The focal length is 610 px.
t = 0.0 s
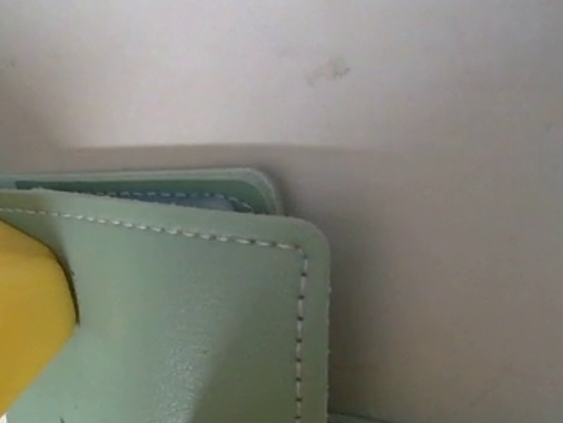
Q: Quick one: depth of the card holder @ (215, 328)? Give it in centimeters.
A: 8.8 cm.
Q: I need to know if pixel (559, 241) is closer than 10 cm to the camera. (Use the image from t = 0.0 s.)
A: Yes.
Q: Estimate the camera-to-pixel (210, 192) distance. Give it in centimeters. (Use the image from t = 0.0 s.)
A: 9.4 cm.
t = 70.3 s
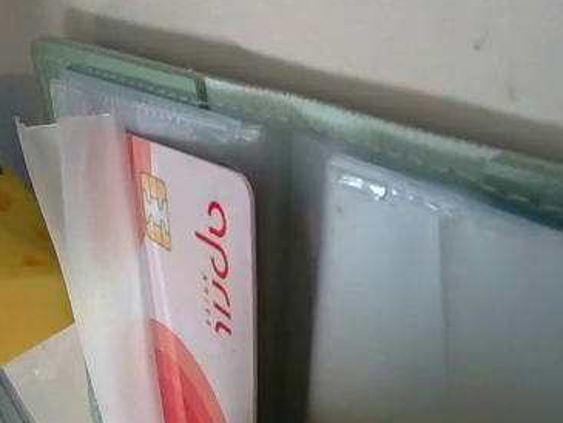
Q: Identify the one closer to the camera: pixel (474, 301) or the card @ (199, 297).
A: Pixel (474, 301).
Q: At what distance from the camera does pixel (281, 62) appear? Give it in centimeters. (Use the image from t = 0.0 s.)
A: 8.4 cm.
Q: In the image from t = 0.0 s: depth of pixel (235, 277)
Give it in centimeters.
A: 8.4 cm.
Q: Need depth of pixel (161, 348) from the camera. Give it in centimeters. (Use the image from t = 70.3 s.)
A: 10.4 cm.
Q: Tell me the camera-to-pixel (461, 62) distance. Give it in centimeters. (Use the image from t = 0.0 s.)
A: 7.3 cm.
